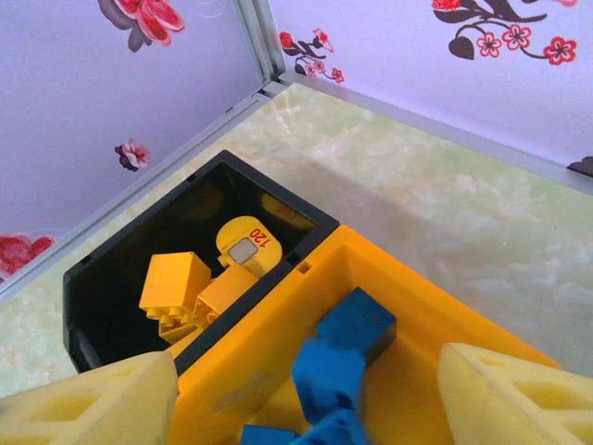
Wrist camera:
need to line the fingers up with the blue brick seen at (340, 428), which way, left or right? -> Right.
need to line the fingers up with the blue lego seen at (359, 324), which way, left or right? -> Right.
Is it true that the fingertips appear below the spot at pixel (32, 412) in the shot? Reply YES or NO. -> NO.
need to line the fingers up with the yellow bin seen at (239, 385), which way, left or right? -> Left.
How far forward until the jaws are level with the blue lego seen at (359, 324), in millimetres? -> 100 mm.
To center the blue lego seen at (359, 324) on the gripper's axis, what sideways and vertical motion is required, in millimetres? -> Right by 34 mm; down by 72 mm.
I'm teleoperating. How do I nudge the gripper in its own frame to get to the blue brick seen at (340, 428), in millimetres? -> Right by 17 mm; down by 79 mm; forward by 38 mm.
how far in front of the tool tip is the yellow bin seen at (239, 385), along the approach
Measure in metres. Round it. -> 0.07 m.
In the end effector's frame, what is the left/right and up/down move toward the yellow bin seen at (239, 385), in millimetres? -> Left by 34 mm; down by 89 mm.
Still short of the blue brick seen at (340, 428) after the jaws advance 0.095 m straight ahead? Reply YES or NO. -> NO.
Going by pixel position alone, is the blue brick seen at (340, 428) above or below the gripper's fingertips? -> Below.
